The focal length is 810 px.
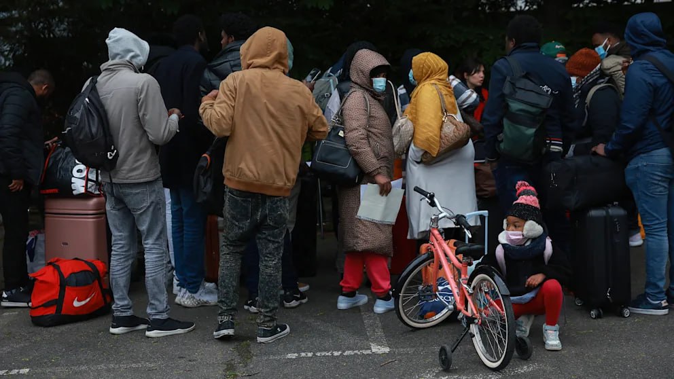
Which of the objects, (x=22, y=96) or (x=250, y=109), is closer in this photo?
(x=250, y=109)

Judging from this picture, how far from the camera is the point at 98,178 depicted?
652 cm

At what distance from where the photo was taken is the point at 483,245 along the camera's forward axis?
655 centimetres

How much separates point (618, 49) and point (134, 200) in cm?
398

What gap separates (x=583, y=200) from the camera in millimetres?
5570

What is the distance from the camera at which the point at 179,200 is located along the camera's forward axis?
6.11 metres

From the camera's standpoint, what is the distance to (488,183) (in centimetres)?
651

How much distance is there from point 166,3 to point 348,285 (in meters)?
3.53

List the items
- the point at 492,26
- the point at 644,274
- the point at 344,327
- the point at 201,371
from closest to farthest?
the point at 201,371 < the point at 344,327 < the point at 644,274 < the point at 492,26

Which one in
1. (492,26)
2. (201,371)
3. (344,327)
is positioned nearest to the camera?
(201,371)

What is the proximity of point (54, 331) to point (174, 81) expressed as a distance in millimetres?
1972

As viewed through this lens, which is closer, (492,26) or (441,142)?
(441,142)

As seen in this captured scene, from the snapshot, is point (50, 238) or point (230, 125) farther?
point (50, 238)

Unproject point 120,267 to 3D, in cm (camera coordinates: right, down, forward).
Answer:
(-147, 53, 552)

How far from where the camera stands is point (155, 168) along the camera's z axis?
213 inches

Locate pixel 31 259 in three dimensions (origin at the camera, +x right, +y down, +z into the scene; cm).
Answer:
(-257, 59, 683)

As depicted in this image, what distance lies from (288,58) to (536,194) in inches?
74.3

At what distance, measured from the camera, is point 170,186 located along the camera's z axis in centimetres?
599

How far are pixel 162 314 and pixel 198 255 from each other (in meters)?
0.71

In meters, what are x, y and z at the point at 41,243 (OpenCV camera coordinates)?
(-2.49, 0.46, 6.84)

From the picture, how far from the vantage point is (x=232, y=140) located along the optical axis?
5094 mm

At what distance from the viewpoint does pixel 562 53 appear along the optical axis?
7.35 metres

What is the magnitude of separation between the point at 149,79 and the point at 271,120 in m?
0.89
